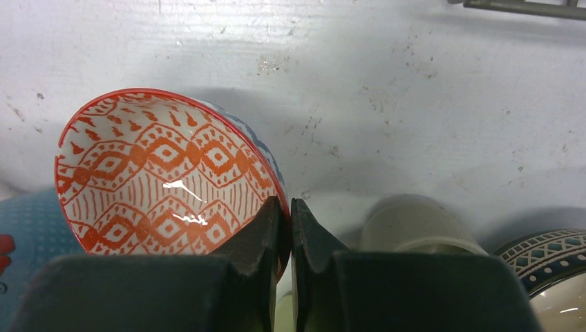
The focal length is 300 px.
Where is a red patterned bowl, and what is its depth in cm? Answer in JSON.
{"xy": [167, 176], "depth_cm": 16.4}
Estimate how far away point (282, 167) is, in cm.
18.7
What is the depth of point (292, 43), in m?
0.161
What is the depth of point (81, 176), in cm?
14.3
